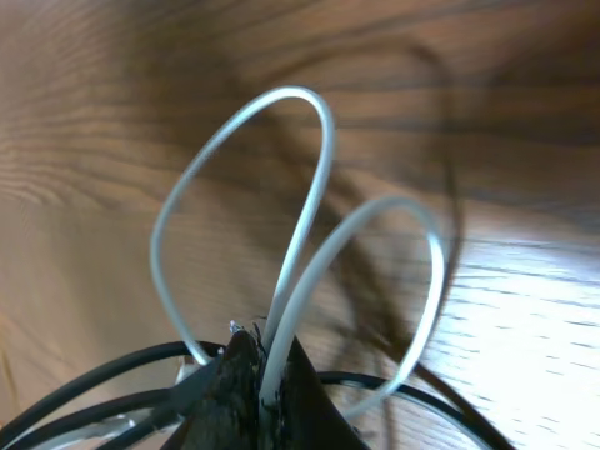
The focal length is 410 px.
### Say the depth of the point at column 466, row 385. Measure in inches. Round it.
That's 5 in.

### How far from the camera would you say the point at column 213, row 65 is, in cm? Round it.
About 17 cm from the camera.

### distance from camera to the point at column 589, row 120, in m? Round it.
It's 0.10 m away.

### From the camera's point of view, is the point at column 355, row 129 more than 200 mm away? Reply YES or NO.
NO.

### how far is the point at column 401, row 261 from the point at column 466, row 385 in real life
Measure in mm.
Roughly 43 mm in a straight line.

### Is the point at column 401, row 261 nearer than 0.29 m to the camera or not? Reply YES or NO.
YES.

